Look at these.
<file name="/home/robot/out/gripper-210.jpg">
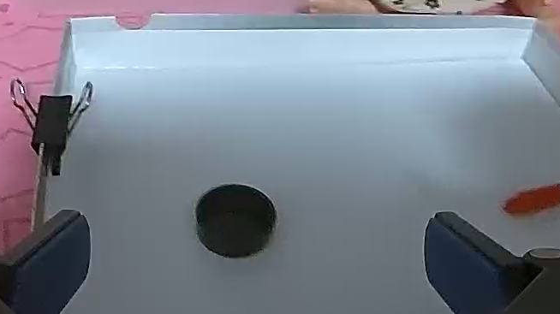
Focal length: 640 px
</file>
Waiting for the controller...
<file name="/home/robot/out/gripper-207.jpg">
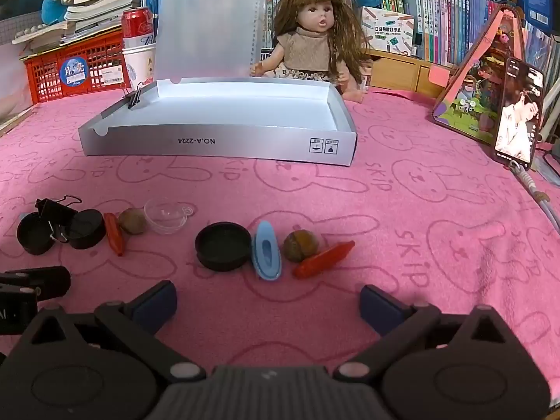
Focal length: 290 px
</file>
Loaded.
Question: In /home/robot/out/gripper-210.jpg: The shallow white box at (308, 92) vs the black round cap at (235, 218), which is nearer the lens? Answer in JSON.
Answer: {"value": "black round cap"}

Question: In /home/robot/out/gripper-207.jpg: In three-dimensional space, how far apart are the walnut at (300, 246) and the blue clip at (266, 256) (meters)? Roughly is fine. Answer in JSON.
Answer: {"value_m": 0.02}

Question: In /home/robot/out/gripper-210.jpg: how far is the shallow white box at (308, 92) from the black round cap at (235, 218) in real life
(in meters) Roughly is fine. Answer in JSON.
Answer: {"value_m": 0.11}

